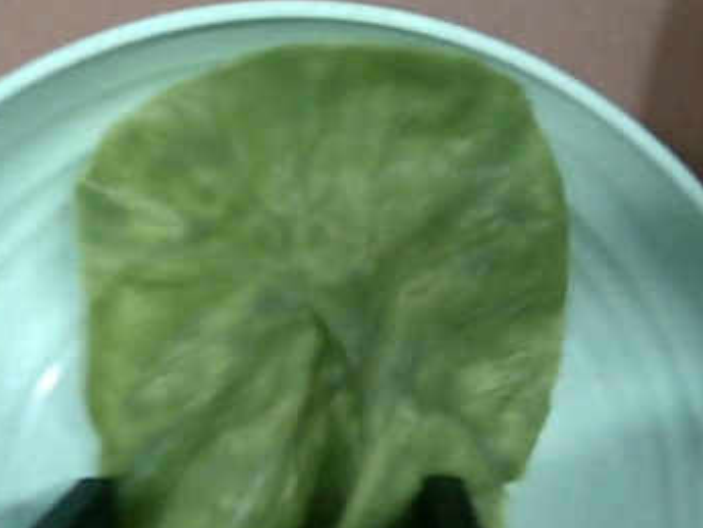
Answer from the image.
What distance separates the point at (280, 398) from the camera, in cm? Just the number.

15.0

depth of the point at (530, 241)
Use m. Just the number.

0.157

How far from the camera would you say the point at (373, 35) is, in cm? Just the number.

14.9

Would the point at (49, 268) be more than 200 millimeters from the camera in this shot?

no

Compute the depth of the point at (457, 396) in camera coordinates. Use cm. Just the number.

15.4

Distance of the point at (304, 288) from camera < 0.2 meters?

yes

